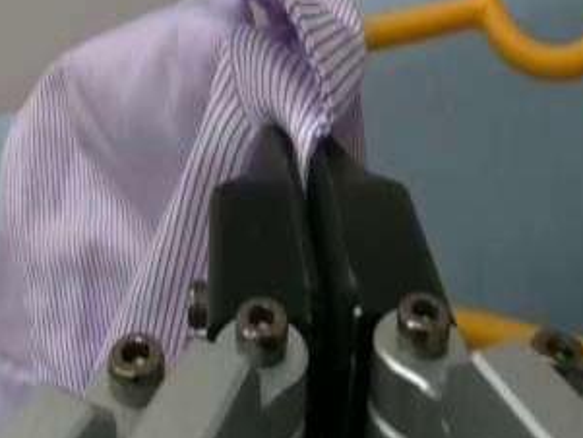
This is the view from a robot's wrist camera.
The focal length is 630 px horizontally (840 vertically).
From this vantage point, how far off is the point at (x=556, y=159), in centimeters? That's 65.3 centimeters.
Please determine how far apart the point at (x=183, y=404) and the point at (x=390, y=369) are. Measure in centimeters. It comes to 3.3 centimeters.
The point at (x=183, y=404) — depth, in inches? It's roughly 3.1 inches from the lens.
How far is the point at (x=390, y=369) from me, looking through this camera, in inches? The depth is 3.8 inches.
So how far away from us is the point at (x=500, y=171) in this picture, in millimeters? It's roughly 652 millimeters from the lens.
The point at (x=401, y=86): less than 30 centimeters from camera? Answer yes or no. No
